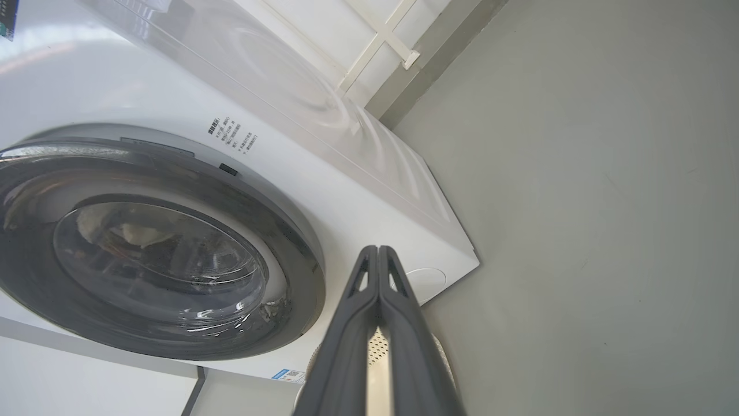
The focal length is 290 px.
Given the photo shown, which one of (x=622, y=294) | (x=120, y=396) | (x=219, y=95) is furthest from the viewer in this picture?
(x=120, y=396)

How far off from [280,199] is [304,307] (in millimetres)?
185

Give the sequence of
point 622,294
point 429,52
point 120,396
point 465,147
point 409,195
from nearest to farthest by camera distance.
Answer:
point 622,294 → point 409,195 → point 465,147 → point 429,52 → point 120,396

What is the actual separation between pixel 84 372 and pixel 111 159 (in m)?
1.623

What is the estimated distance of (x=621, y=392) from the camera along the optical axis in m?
0.298

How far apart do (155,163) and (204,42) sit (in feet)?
0.536

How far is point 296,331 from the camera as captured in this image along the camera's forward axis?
48.4cm

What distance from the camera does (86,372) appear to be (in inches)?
47.63

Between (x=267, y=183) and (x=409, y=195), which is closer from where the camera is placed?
(x=267, y=183)

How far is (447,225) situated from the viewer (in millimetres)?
513

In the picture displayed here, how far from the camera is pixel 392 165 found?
0.531 metres

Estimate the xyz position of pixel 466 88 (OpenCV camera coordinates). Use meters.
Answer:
(0.290, -0.357, 0.843)

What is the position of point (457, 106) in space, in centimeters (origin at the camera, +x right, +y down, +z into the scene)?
(25.8, -29.5, 82.6)

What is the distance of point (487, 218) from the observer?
56.0 centimetres

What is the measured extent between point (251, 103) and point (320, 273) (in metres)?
0.231

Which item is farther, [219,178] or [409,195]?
[409,195]

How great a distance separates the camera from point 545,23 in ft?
2.292

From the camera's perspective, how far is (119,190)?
0.998 feet

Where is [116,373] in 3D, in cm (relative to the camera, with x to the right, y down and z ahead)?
(-120.6, 79.1, 128.1)

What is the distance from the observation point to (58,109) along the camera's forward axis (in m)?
0.269

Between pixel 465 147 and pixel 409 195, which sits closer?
pixel 409 195

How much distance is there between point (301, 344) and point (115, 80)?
0.538 meters

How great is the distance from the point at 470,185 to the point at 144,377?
1.759 m
